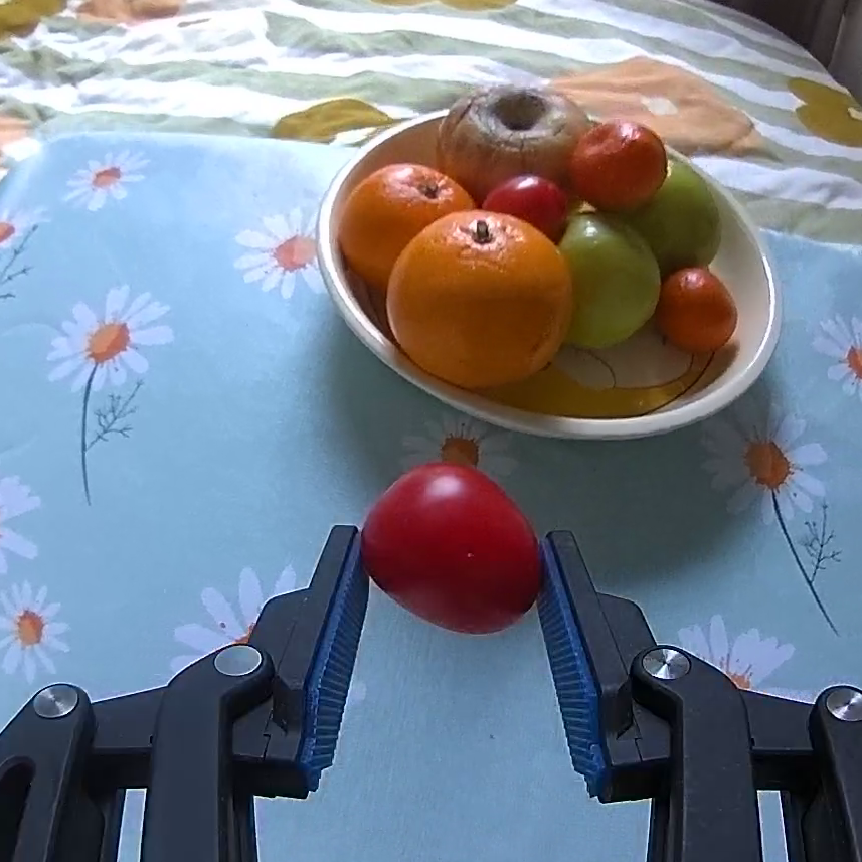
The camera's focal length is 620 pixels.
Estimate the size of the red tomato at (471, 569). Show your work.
True span ≈ 3.4 cm
Edge pixels: (389, 487), (519, 617)
Apparent span = √((519 - 389)² + (617 - 487)²) = 184 px
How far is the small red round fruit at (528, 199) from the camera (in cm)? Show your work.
True span ≈ 2.9 cm
Edge pixels: (497, 186), (567, 216)
Apparent span = √((567 - 497)² + (216 - 186)²) = 76 px
Depth = focal length · true span / apparent span = 620 · 2.9 / 76 = 23.7 cm
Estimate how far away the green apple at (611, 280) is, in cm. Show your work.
True span ≈ 4.8 cm
Edge pixels: (606, 216), (616, 343)
Apparent span = √((616 - 606)² + (343 - 216)²) = 127 px
Depth = focal length · true span / apparent span = 620 · 4.8 / 127 = 23.4 cm
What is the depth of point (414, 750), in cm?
16.5
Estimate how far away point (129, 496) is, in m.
0.20
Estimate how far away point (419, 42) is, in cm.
77.6
